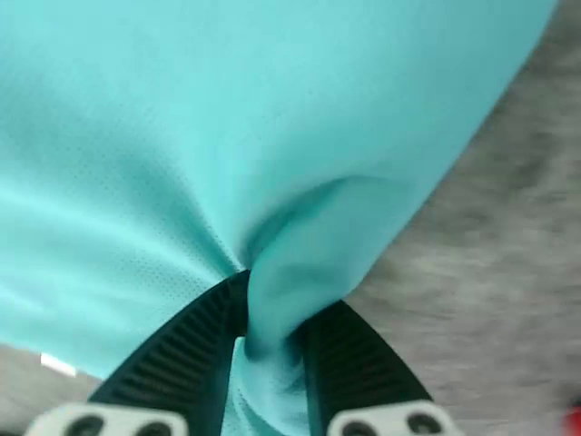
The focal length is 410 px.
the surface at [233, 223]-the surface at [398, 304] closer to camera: the surface at [233, 223]
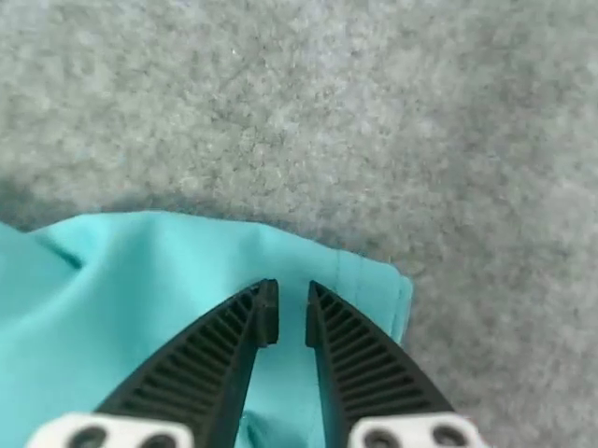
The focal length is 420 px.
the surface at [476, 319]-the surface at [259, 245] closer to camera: the surface at [259, 245]
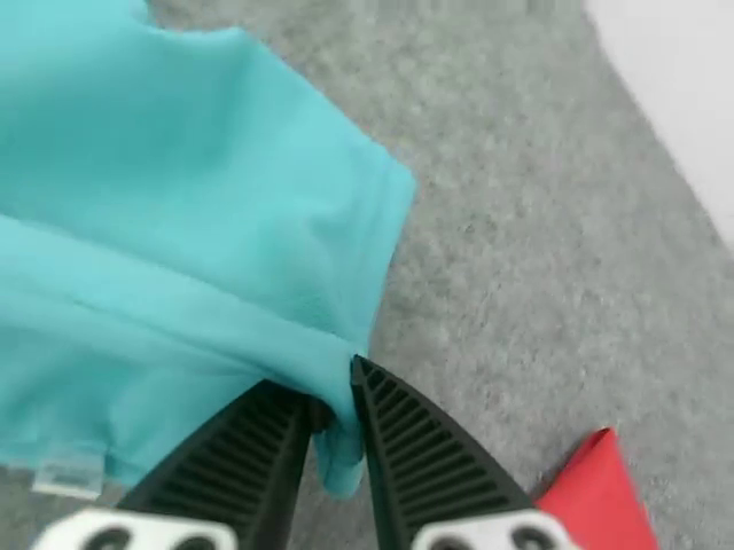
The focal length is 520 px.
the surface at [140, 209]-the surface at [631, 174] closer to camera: the surface at [140, 209]
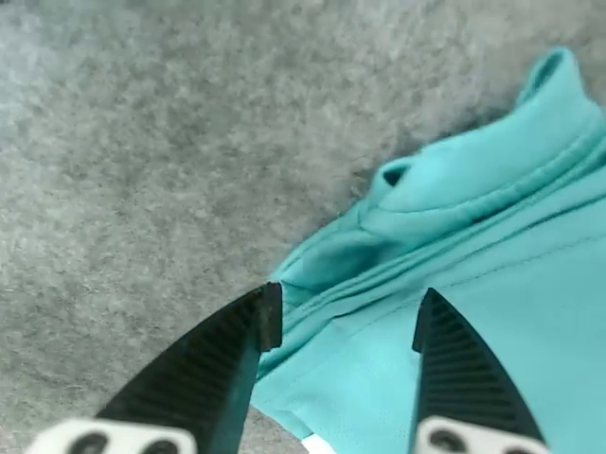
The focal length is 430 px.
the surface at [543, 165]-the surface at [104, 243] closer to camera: the surface at [543, 165]
